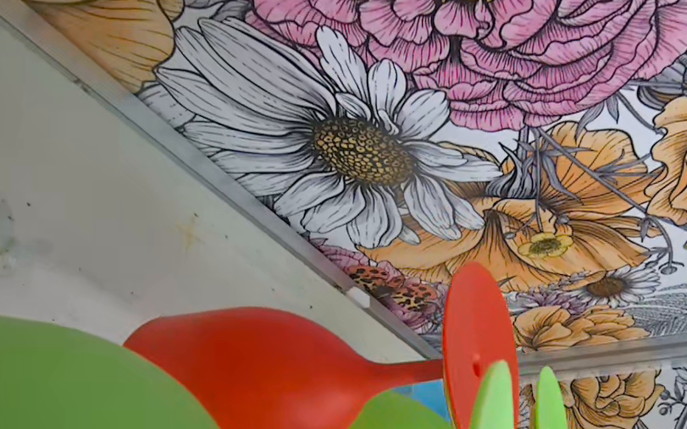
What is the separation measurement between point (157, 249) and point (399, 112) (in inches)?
8.97

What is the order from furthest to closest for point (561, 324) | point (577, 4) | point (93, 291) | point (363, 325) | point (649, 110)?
point (561, 324) → point (363, 325) → point (649, 110) → point (93, 291) → point (577, 4)

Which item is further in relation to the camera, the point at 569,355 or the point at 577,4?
the point at 569,355

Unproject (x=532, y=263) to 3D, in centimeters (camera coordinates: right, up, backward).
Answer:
(24.2, -5.8, -69.6)

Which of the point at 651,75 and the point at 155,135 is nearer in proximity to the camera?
the point at 651,75

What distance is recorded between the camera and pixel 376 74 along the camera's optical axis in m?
0.488

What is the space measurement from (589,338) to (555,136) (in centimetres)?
48.4

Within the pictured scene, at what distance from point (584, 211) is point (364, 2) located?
12.73 inches

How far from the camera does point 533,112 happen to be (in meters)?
0.497

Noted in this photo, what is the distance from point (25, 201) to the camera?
1.394 feet

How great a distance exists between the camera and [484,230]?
648 millimetres

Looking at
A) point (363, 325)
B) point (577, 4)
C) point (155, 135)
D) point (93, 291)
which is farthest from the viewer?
point (363, 325)

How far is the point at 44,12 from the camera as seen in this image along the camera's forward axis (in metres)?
0.492

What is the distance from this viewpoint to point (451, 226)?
0.647 metres

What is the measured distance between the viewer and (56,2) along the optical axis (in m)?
0.483

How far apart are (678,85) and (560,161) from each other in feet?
0.403

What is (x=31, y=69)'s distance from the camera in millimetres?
455

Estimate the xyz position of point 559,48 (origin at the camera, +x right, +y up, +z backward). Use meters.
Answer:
(0.170, 0.120, -0.441)

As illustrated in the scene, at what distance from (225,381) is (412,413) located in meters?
0.125

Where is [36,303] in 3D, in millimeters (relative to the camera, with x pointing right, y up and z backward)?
(-192, -58, -411)

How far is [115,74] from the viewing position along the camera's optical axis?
53.1 centimetres

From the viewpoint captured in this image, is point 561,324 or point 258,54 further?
point 561,324

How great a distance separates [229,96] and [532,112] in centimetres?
26.1
